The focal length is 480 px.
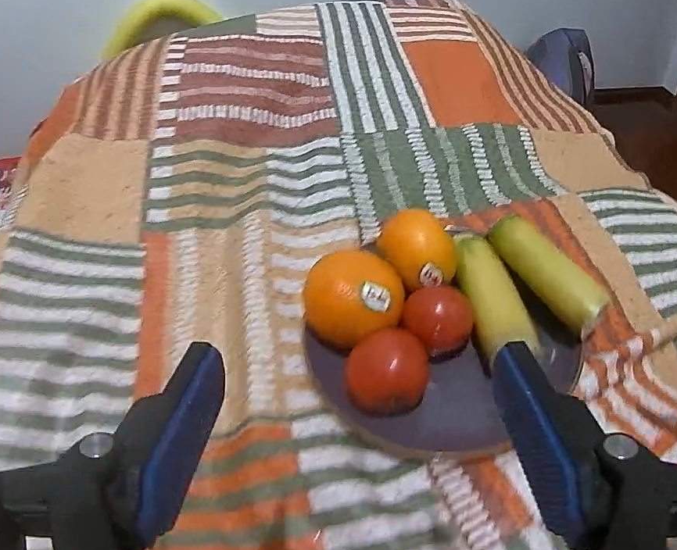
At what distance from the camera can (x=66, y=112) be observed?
0.472 metres

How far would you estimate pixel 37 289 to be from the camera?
12.73 inches

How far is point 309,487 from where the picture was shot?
9.75 inches

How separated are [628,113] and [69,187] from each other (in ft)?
6.981

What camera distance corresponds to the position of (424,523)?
0.788 ft

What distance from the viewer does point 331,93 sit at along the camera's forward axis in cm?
52.1

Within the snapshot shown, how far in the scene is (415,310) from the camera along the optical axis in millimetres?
302

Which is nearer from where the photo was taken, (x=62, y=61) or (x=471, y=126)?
(x=471, y=126)

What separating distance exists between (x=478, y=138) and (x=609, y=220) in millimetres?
167

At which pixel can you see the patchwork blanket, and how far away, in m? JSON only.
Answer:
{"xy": [220, 191], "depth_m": 0.431}

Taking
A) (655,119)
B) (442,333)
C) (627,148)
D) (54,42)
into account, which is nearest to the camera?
(442,333)

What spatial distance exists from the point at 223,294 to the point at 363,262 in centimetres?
12.2

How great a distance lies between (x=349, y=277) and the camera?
29.9 centimetres

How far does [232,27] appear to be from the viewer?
0.547 meters

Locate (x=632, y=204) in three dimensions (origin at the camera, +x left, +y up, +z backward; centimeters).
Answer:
(-29.8, 6.6, -42.0)

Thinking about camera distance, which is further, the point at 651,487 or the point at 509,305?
the point at 509,305

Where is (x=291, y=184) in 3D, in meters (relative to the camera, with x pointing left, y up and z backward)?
(0.044, 0.084, -0.441)

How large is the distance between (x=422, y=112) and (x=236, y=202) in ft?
0.759
